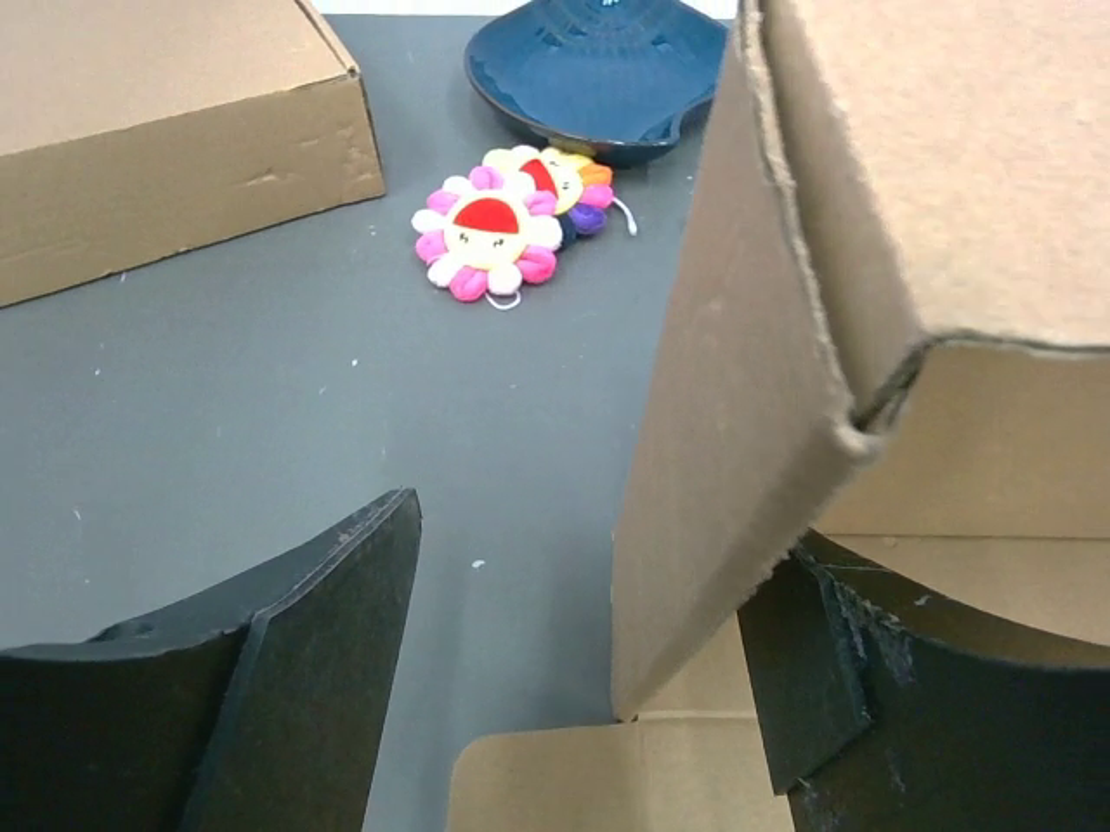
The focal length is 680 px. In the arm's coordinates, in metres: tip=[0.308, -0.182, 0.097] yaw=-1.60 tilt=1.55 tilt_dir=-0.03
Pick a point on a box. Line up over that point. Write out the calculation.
Box: pixel (167, 125)
Spot straight below the gripper: (556, 642)
Gap right in the image ≈ -0.168 m
Gap up in the image ≈ 0.191 m
Image right, in the arm's axes = (cos(yaw), sin(yaw)) = (cos(-1.60), sin(-1.60)) = (-0.029, -1.000)
Image up, in the arm's axes = (-sin(yaw), cos(yaw)) = (1.000, -0.029)
Move = gap right * image right + gap up * image up = -0.168 * (-0.029, -1.000) + 0.191 * (1.000, -0.029) = (0.196, 0.162) m
Target = tip + move = (0.308, -0.182) + (0.196, 0.162) = (0.504, -0.020) m
Distance to move = sqrt(0.196^2 + 0.162^2) = 0.254 m
Lined up before the move (within 0.02 m)? 0.254 >= 0.02, so no
